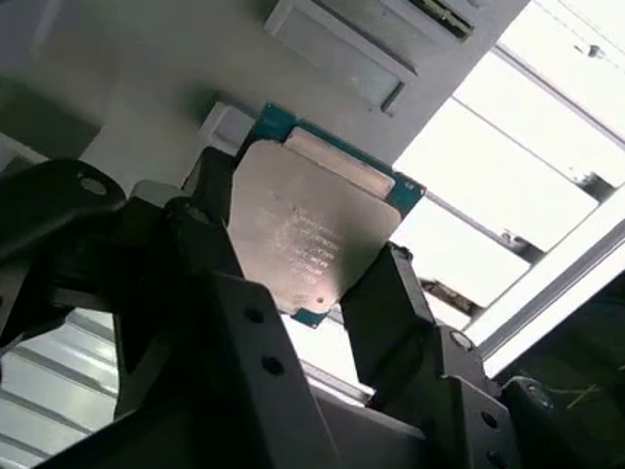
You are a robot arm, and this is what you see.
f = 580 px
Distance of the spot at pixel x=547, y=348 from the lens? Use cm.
136.9
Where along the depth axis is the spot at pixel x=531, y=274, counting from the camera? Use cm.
28.0
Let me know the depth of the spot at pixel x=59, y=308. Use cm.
9.7
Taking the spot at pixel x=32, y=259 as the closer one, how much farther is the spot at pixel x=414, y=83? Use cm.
12.6
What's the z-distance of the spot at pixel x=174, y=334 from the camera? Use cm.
8.9
